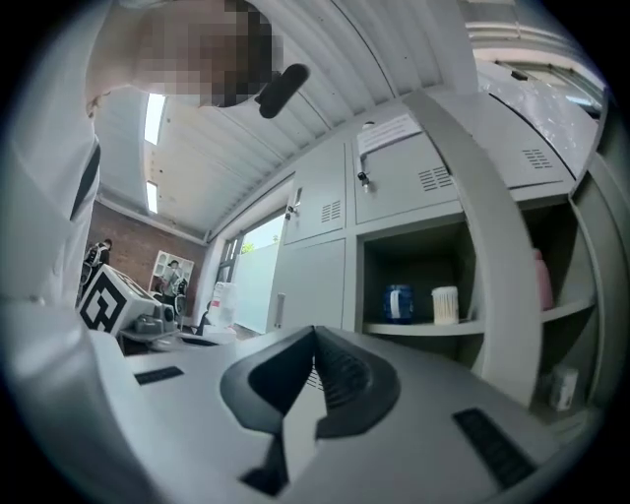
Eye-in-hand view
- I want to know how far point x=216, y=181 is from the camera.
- 2.069 m.
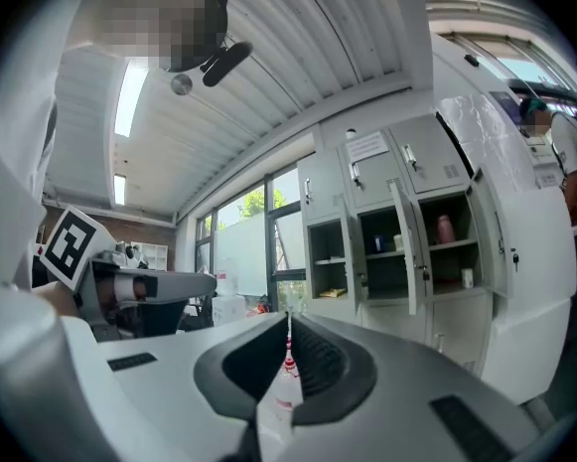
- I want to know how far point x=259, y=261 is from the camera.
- 2.165 m.
